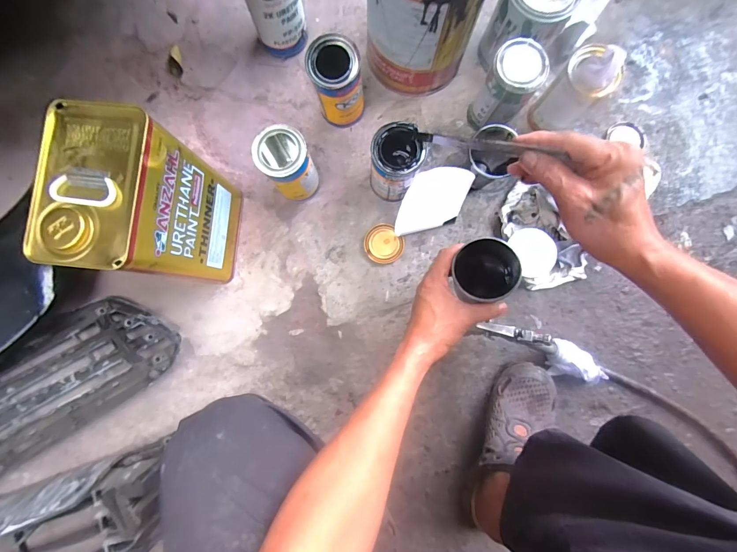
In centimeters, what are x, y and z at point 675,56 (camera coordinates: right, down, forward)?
(53.1, -37.9, 60.1)

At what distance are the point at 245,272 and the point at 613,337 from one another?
0.63 metres

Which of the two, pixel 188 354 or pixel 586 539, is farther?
pixel 188 354

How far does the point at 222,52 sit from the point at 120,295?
17.76 inches

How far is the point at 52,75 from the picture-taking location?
0.61 m

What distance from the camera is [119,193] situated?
1.139ft

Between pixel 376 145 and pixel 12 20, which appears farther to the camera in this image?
pixel 12 20

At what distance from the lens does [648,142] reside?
1.935 feet

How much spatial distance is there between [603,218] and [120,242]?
441mm

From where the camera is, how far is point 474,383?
0.58 metres

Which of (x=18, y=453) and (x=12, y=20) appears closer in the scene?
(x=18, y=453)

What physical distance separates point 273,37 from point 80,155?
356mm

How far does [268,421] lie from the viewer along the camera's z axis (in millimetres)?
347

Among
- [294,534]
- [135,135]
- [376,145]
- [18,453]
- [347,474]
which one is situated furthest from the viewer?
[18,453]

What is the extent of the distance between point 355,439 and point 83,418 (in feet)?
1.60

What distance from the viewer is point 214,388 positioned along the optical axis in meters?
0.57

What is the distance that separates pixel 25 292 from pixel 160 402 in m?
0.25

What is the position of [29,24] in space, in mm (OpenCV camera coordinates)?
(-572, -424, 588)

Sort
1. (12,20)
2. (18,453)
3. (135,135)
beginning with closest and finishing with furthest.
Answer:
1. (135,135)
2. (18,453)
3. (12,20)

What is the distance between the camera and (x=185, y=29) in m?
0.60

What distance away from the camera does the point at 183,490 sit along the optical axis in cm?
30.9

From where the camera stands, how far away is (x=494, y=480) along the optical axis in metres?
0.51

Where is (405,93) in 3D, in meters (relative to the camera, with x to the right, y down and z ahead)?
(0.063, -0.311, 0.594)
